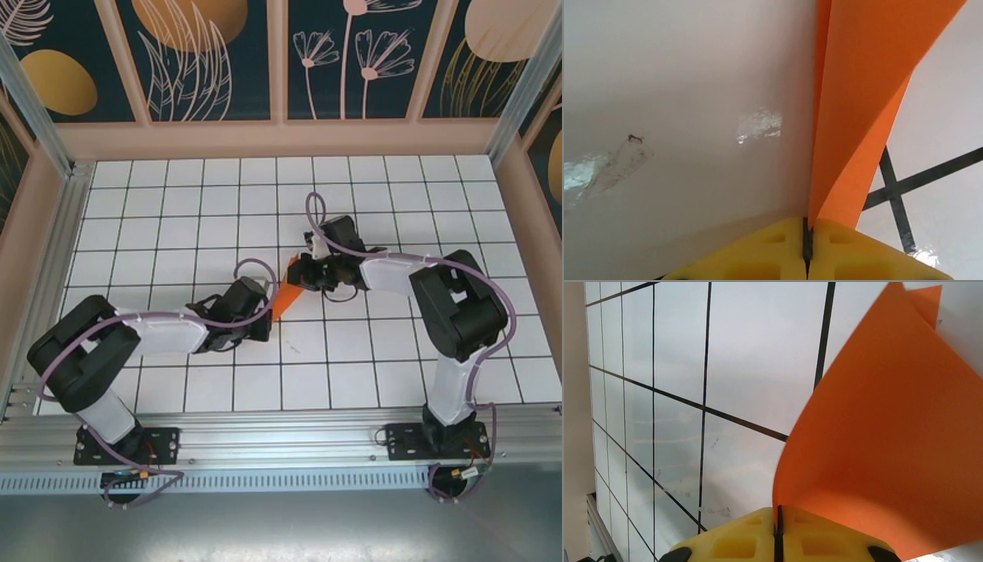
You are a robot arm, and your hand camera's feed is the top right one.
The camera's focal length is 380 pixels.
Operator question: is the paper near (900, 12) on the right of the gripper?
Yes.

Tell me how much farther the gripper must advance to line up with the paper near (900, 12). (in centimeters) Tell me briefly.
The approach depth from the fingertips to the paper near (900, 12) is about 2.1 cm.

